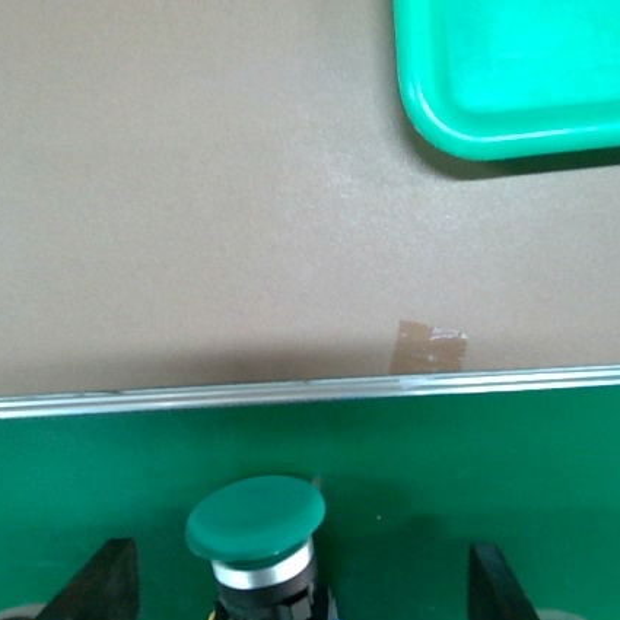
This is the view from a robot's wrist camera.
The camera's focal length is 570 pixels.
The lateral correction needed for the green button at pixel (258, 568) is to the left.
